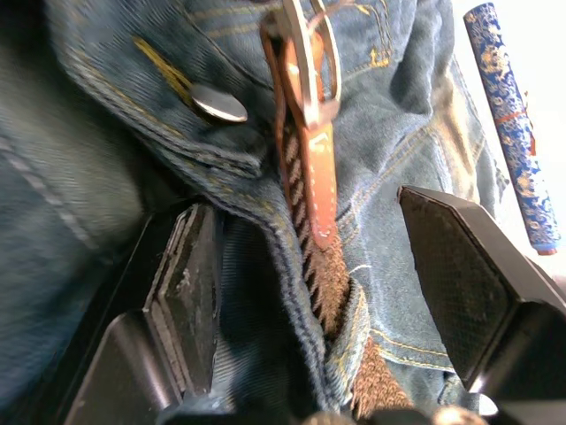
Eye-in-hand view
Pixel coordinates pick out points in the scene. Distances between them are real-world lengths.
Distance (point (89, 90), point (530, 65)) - 0.707 m
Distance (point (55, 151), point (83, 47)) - 0.022 m
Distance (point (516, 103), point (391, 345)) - 0.526 m
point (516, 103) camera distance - 0.522 m
